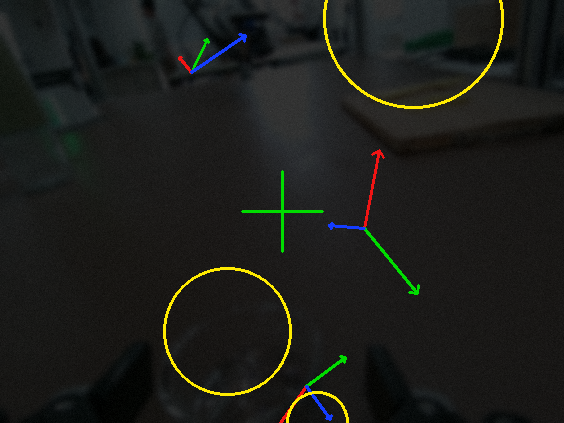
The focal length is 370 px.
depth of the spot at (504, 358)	15.9 cm
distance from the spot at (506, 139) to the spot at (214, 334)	37.4 cm
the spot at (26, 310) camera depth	25.6 cm
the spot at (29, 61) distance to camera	94.0 cm
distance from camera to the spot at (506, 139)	39.1 cm
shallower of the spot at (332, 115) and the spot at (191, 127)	the spot at (332, 115)
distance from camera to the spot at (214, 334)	16.8 cm
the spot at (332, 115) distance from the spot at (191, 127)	29.8 cm
